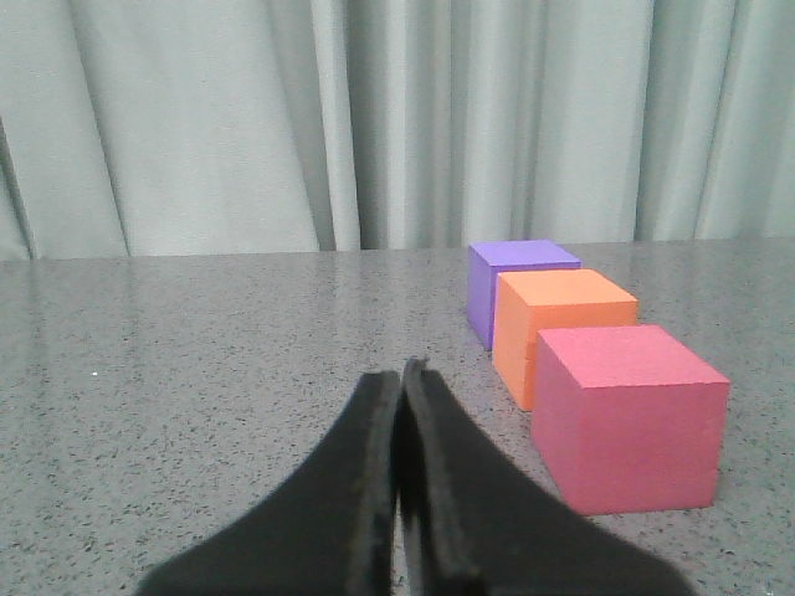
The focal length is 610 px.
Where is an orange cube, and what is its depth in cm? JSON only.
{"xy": [537, 301], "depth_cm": 31.9}
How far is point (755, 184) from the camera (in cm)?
68.4
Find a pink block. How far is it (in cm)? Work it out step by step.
Position in the image: (630, 412)
Endpoints: (532, 420), (724, 420)
Size in the image = 724 − 532 = 192 px
True size ≈ 8.2 cm
Distance = focal length × true size / size in the image = 610 × 8.2 / 192 = 26.1 cm
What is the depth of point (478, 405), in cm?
33.5
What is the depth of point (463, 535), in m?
0.064
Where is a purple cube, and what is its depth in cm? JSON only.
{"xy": [506, 255], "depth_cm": 41.2}
